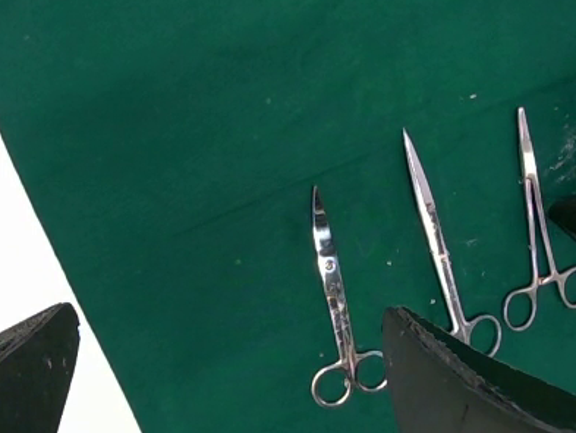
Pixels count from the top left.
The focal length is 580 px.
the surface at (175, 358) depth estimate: 31 cm
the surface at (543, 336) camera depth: 38 cm
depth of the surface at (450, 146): 34 cm
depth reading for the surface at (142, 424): 31 cm
